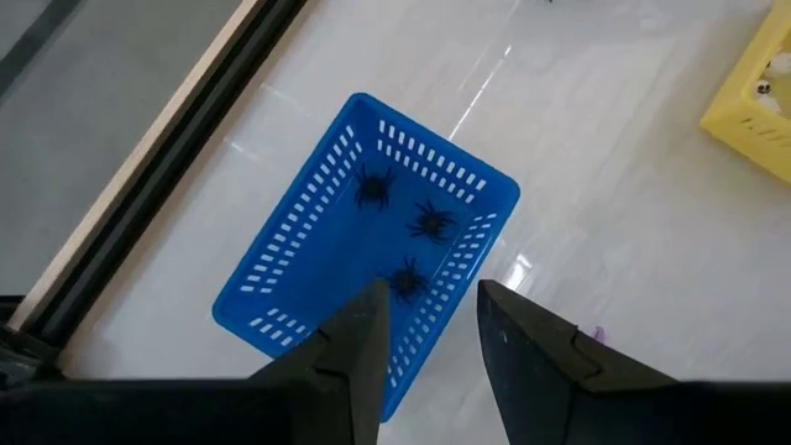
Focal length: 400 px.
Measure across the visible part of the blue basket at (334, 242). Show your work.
Real span ≈ 11.1 cm
Opposite edges: (281, 201), (455, 306)
Apparent span = √((455 - 281)² + (306 - 201)²) = 203 px
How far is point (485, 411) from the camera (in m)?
0.266
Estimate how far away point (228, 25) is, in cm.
29.4
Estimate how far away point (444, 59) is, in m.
0.296
